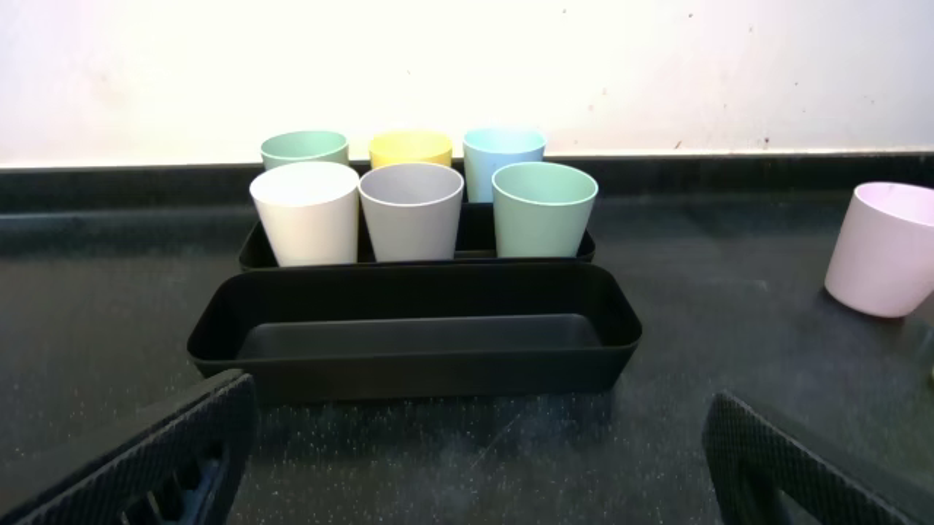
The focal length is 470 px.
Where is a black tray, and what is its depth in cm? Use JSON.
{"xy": [479, 234], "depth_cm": 41.9}
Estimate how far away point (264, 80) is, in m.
0.465
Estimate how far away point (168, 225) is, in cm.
48.6
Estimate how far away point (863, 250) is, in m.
0.345
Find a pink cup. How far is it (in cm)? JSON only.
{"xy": [883, 248], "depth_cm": 33.3}
